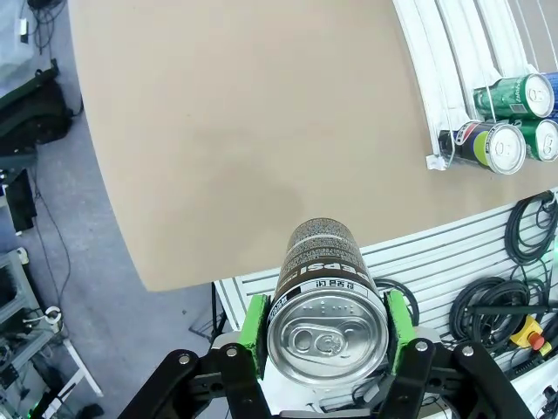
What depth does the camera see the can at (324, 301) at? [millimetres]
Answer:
approximately 114 millimetres
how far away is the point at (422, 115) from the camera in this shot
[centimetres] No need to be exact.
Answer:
approximately 40 centimetres
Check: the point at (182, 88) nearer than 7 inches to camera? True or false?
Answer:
false
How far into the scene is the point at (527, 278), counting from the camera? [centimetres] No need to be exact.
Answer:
approximately 60 centimetres
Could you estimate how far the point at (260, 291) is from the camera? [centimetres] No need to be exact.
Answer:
approximately 64 centimetres
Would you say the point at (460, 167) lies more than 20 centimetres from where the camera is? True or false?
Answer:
true
